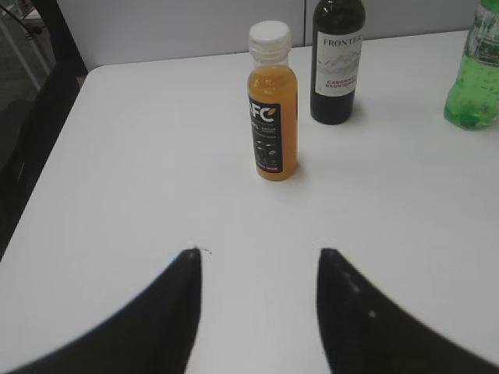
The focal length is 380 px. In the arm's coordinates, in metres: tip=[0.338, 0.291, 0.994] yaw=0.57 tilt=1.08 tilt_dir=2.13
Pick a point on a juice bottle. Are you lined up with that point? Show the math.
Juice bottle: pixel (272, 118)
Going straight down, the gripper lands: below the image
Error right in the image ~ 0.021 m
Error up in the image ~ 0.256 m
Image right, in the arm's axes = (cos(yaw), sin(yaw)) = (cos(0.57), sin(0.57)) = (0.842, 0.540)
Image up, in the arm's axes = (-sin(yaw), cos(yaw)) = (-0.540, 0.842)
Move = error right * image right + error up * image up = 0.021 * (0.842, 0.540) + 0.256 * (-0.540, 0.842) = (-0.121, 0.227) m
Target = tip + move = (0.338, 0.291) + (-0.121, 0.227) = (0.217, 0.518) m
Distance to move = sqrt((-0.121)**2 + 0.227**2) = 0.257 m
Lined up (within 0.02 m)? 0.257 >= 0.02, so no
